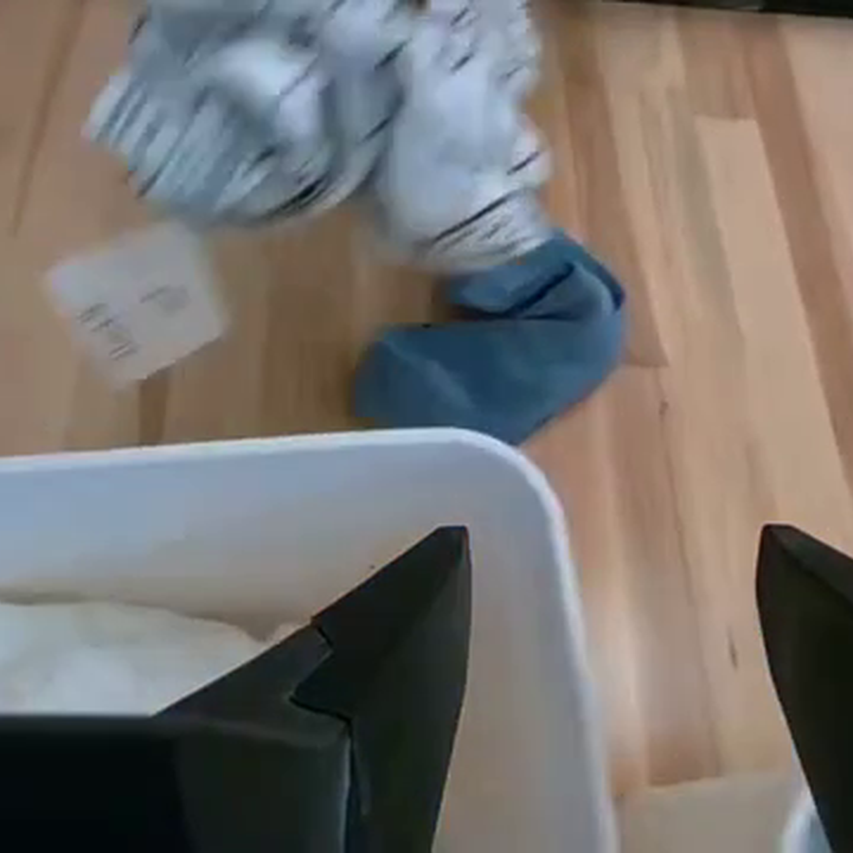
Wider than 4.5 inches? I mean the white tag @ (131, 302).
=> No.
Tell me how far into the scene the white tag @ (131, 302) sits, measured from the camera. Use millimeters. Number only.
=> 392
